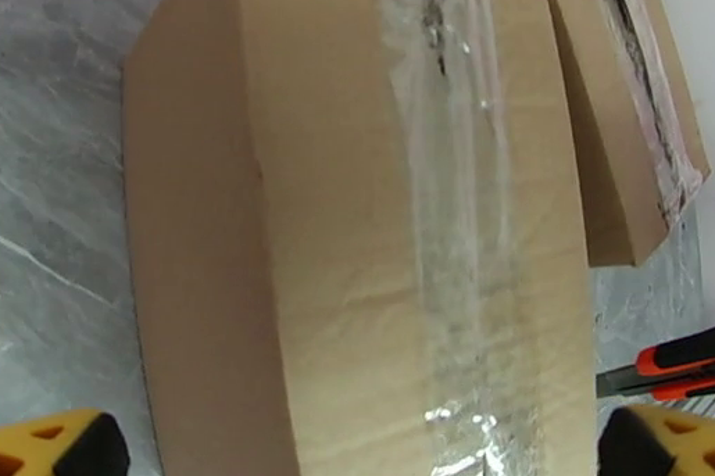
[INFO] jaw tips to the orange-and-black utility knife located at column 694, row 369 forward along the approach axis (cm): 9.0
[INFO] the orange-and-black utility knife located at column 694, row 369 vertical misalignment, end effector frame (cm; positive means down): 9.8
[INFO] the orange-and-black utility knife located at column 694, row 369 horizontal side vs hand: right
